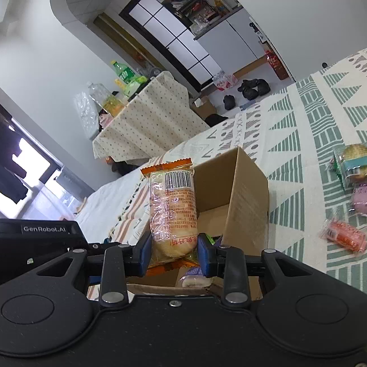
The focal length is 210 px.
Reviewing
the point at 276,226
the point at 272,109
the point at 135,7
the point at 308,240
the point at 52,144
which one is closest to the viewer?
the point at 308,240

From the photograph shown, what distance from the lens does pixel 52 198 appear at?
2.455 meters

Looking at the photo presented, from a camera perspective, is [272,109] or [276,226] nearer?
[276,226]

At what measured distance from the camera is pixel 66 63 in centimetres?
147.4

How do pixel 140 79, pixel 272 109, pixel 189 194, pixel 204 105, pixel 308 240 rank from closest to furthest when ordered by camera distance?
1. pixel 189 194
2. pixel 308 240
3. pixel 272 109
4. pixel 140 79
5. pixel 204 105

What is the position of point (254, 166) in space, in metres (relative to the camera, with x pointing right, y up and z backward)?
(0.098, 0.024, -0.282)

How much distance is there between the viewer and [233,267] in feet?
0.253

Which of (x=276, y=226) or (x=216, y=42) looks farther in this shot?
(x=216, y=42)

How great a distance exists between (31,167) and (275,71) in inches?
122.39

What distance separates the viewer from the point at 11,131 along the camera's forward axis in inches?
61.89

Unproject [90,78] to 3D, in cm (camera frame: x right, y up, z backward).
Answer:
(-84.9, 96.9, -162.8)

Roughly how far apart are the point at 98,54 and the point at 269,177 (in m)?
1.829

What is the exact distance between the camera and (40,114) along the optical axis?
4.637ft

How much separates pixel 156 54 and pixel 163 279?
345.9 centimetres

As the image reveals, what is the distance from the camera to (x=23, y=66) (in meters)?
1.262

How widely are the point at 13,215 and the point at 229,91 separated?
303.8 cm

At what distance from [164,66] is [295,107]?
3.183m

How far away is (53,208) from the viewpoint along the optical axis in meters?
2.438

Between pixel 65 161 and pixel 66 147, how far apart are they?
174 millimetres

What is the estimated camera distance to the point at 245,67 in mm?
2290

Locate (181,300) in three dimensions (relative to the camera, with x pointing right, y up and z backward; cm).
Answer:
(0.0, -3.5, -5.6)

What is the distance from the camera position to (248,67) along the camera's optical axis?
2261 mm

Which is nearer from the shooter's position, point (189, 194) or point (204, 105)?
point (189, 194)
